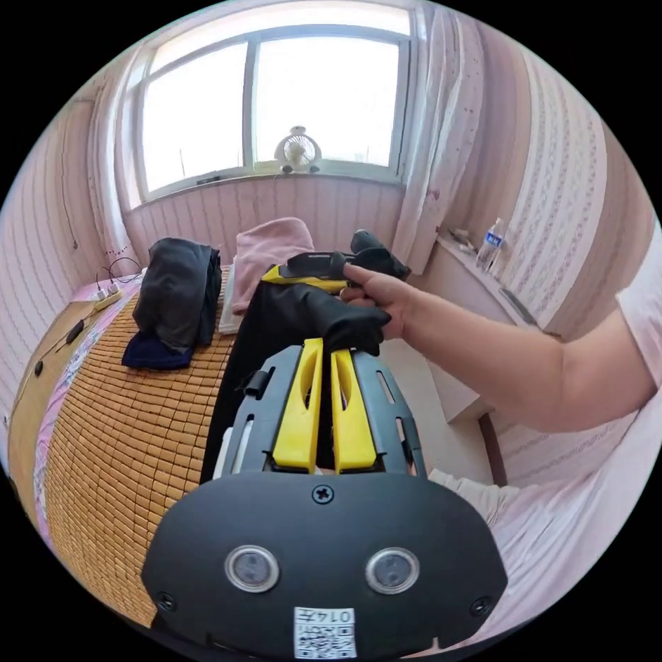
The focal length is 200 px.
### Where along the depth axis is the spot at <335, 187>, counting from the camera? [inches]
Approximately 41.0 in.

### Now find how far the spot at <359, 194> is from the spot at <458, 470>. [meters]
I'd say 1.698 m.

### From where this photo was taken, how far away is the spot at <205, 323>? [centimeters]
About 49.8 cm from the camera.

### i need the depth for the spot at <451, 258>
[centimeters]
Around 95.9 cm.

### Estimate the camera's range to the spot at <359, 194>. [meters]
I'd estimate 1.068 m.

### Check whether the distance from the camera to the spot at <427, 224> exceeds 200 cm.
nope

